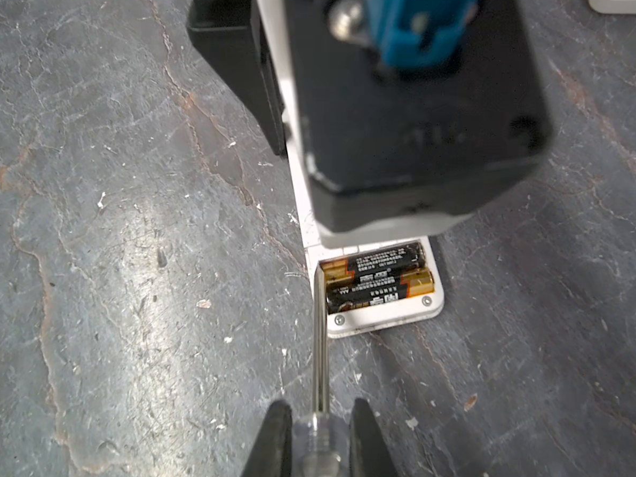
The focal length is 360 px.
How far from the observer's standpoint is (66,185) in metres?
0.186

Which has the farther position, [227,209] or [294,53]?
[227,209]

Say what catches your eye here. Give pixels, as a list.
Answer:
- screwdriver (320, 354)

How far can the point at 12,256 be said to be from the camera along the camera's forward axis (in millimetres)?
176

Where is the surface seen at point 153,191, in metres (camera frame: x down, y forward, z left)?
(-0.023, 0.183, 0.083)

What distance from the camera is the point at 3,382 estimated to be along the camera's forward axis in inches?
6.33

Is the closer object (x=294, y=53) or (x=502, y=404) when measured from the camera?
(x=294, y=53)

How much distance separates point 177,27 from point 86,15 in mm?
59

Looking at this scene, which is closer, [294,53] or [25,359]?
[294,53]

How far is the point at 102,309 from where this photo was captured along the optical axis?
0.168 metres

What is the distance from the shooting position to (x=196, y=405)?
0.155 meters

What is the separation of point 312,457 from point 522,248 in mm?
136

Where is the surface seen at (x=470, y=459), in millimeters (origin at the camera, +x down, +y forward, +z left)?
(81, 145, -60)

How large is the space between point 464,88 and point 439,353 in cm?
13.4

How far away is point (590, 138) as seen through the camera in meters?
0.180

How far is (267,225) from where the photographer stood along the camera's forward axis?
0.175 meters

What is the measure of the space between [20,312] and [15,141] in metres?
0.089

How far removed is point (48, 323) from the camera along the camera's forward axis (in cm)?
16.7
